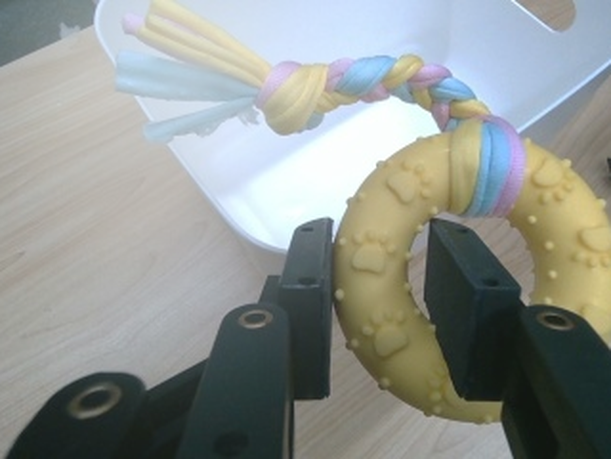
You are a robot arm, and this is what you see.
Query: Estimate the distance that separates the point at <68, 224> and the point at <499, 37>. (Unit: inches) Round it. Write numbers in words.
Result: fourteen inches
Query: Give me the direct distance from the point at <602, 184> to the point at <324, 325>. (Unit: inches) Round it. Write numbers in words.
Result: fourteen inches
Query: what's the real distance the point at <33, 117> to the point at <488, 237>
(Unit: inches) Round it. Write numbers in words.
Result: fifteen inches
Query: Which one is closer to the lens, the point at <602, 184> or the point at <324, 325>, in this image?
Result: the point at <324, 325>
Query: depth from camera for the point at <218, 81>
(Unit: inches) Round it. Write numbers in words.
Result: three inches
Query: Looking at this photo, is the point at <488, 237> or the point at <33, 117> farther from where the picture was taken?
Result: the point at <33, 117>
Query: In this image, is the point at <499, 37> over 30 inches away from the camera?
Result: no
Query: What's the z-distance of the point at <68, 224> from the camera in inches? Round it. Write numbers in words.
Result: thirteen inches
